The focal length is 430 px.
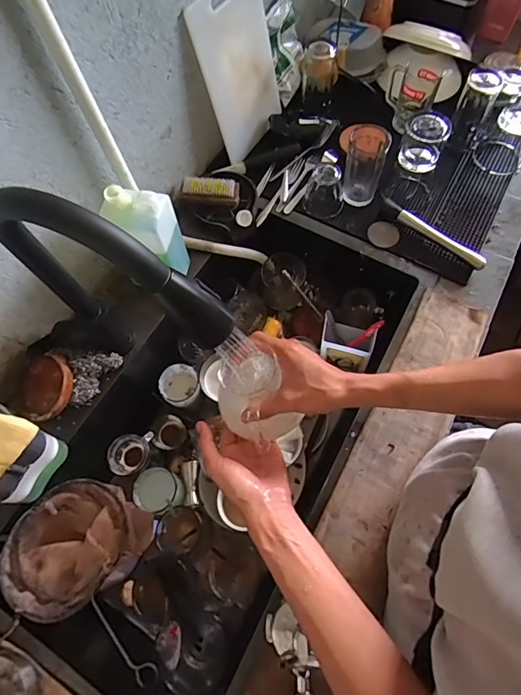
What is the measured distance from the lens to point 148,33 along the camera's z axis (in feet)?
1.82

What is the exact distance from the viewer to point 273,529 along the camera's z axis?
490mm

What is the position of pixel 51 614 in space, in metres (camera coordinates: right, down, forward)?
(-0.251, 0.316, 0.585)

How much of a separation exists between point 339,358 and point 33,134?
57.7 cm

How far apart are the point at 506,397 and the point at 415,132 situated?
0.54 meters

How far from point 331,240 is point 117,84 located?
0.43 m

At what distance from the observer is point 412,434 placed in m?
0.64

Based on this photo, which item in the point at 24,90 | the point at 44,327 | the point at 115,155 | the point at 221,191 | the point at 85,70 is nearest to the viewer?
the point at 24,90

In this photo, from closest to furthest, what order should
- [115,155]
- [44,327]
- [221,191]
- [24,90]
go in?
[24,90]
[115,155]
[44,327]
[221,191]

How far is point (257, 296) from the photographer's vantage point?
884 mm

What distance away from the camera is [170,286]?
383 millimetres

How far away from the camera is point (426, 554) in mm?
481

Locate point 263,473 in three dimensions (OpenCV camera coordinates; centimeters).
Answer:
(0.6, 14.7, 55.1)

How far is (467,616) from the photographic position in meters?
0.35

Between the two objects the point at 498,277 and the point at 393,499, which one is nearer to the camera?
the point at 393,499

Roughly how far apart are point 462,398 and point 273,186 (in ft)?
1.79

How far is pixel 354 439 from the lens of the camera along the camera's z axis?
2.109 feet

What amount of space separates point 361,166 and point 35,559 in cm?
78.2

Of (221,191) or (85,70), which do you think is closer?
(85,70)

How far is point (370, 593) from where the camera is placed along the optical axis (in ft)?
1.89

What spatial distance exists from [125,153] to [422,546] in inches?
26.27

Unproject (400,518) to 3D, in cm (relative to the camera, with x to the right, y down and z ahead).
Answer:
(17.2, 19.9, 54.4)

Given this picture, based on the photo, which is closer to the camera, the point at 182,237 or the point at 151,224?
the point at 151,224
